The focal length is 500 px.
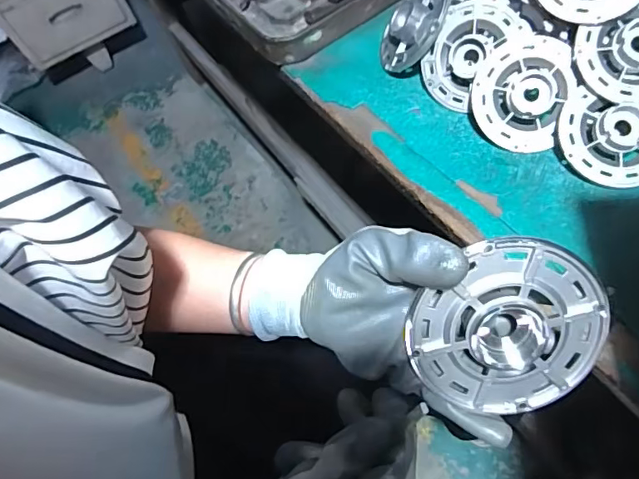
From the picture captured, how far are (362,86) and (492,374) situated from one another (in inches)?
15.97

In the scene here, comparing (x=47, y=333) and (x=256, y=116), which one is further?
(x=256, y=116)

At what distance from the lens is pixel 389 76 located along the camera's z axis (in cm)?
59.5

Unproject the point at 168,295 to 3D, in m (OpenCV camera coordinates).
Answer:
(-0.105, 0.039, 0.354)

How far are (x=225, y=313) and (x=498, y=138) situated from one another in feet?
1.088

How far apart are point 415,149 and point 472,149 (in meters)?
0.059

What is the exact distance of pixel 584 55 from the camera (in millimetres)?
472

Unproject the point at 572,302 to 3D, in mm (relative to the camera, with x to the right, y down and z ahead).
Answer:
(142, 35, 276)

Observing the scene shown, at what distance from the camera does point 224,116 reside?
5.361 ft

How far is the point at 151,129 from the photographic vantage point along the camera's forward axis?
1.660 meters

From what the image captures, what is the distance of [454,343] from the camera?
0.931 ft

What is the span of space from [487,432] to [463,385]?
0.100 ft

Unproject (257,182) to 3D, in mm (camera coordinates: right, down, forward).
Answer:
(-178, -165, 1461)

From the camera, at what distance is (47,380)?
0.251 meters

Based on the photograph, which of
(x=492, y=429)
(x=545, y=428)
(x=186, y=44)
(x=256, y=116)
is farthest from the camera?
(x=186, y=44)

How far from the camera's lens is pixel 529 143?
1.646 feet

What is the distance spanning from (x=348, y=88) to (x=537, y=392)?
1.376ft

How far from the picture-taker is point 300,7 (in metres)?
0.621

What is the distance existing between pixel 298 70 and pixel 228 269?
0.368 m

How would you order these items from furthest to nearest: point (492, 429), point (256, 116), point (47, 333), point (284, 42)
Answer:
point (256, 116)
point (284, 42)
point (492, 429)
point (47, 333)

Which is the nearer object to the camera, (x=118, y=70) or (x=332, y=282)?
(x=332, y=282)

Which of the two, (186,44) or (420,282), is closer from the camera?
(420,282)

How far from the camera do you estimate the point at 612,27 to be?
0.479m
